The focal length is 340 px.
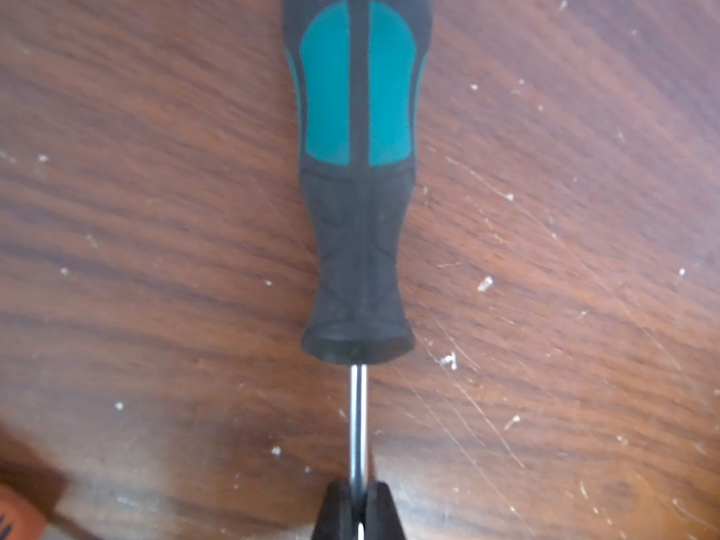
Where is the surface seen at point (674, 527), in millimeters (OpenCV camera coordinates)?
(121, 92, 127)

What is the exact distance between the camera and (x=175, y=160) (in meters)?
0.08

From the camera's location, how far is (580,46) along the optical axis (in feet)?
0.35

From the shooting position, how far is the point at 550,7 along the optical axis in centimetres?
10.3

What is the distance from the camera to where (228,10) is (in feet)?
0.27

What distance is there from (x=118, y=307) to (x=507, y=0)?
0.12 metres

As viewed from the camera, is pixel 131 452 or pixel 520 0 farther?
pixel 520 0

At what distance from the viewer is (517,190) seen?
10.4 cm

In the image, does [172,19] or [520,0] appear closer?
[172,19]

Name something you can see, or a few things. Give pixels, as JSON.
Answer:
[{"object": "screwdriver", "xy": [356, 175]}]

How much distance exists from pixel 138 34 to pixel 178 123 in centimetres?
1.8

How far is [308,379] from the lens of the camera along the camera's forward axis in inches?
3.52

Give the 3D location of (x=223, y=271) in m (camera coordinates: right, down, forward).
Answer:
(-0.034, 0.001, 0.083)

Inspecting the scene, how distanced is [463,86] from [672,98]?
0.07m

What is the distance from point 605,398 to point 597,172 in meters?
0.07

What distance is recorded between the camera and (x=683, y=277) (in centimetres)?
12.2

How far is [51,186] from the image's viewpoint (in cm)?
7.4

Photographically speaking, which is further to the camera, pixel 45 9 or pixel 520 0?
pixel 520 0
